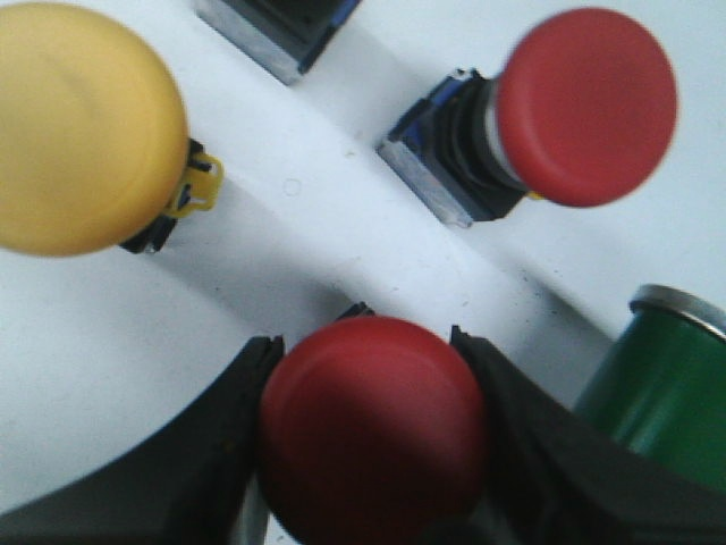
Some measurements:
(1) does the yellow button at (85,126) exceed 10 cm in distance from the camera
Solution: No
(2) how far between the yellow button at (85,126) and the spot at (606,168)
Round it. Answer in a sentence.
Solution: It comes to 9 cm.
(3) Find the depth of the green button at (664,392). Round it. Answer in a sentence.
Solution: It's roughly 12 cm from the lens.
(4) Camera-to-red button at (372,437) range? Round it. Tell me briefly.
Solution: Depth: 9 cm.
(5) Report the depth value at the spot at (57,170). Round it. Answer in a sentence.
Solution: The depth is 8 cm.
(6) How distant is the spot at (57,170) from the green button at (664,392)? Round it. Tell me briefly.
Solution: About 12 cm apart.
